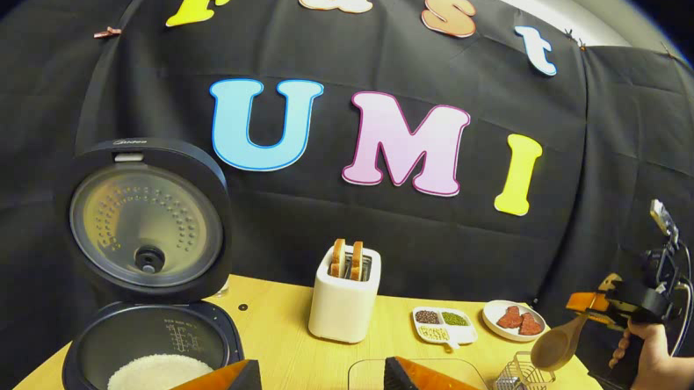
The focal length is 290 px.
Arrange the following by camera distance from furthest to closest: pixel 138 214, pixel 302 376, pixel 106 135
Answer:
pixel 106 135 → pixel 302 376 → pixel 138 214

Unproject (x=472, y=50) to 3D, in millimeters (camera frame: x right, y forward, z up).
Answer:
(405, 726, 541)

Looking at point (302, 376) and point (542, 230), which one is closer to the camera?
point (302, 376)

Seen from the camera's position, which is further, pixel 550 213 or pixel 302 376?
pixel 550 213

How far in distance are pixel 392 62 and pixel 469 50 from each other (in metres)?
0.271

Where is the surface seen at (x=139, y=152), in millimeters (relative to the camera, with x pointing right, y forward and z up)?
(-206, 226, 59)

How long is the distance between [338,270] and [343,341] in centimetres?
17.3

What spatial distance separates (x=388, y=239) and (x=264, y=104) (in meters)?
0.576

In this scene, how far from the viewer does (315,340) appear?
508 millimetres

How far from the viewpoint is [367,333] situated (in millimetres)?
558

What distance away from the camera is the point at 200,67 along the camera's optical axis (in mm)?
721

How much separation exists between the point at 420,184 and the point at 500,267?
436 millimetres

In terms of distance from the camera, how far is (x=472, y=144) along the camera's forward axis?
78.7 cm

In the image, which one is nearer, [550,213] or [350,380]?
[350,380]

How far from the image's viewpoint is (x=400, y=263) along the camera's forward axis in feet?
2.690

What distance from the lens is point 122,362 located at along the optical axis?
0.761 feet

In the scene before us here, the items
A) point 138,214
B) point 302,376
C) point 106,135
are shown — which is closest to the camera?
point 138,214

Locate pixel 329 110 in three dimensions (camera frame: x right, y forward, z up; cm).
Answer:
(-4.4, 76.8, 27.6)

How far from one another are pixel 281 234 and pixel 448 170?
1.764 feet

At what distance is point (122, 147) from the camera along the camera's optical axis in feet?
0.697

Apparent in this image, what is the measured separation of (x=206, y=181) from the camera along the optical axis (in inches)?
10.60

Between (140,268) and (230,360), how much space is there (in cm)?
18.6

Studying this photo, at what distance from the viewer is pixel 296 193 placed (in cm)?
78.7
